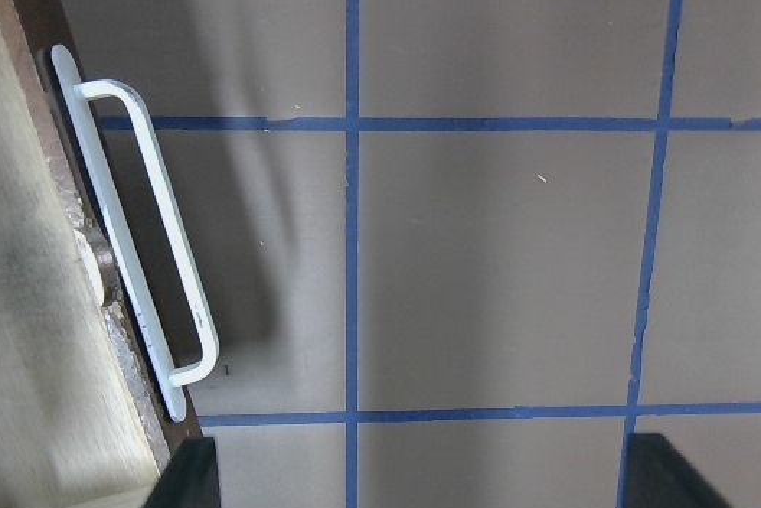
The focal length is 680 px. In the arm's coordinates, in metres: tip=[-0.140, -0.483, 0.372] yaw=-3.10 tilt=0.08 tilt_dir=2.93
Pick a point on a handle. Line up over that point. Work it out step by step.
Handle: pixel (79, 93)
Going straight down, the gripper lands at: (361, 228)
Error right in the picture: about -0.144 m
Error up in the picture: about 0.095 m
Picture right, in the arm's axes = (cos(yaw), sin(yaw)) = (cos(-3.10), sin(-3.10)) = (-0.999, -0.042)
Picture up, in the arm's axes = (-sin(yaw), cos(yaw)) = (0.042, -0.999)
Move = error right * picture right + error up * picture up = -0.144 * (-0.999, -0.042) + 0.095 * (0.042, -0.999) = (0.148, -0.089) m
Target = tip + move = (-0.140, -0.483) + (0.148, -0.089) = (0.008, -0.572) m
Distance to move = sqrt(0.148^2 + (-0.089)^2) = 0.173 m
Lined up to begin with (within 0.02 m)? 0.173 >= 0.02, so no
